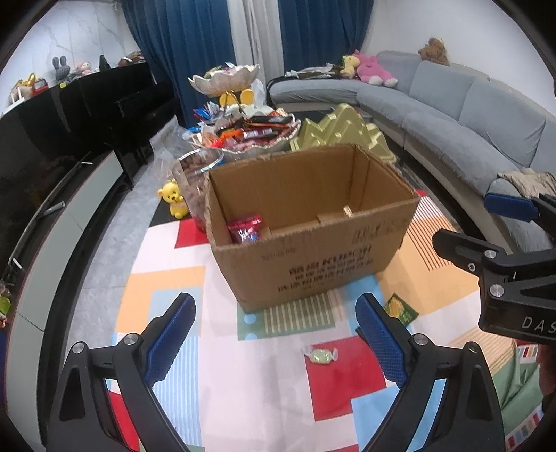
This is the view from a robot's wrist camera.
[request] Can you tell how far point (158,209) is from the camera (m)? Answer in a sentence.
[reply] In camera coordinates, point (158,209) has a depth of 0.490 m.
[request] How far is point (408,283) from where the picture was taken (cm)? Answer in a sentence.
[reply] The depth of point (408,283) is 28.9 cm.
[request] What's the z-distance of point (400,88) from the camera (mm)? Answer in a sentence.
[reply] The z-distance from the camera to point (400,88) is 1474 mm.
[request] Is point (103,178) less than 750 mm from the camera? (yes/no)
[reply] No
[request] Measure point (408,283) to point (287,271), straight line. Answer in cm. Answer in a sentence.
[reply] The Euclidean distance from point (408,283) to point (287,271) measures 21.3 cm.
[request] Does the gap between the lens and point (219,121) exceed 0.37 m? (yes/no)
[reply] Yes
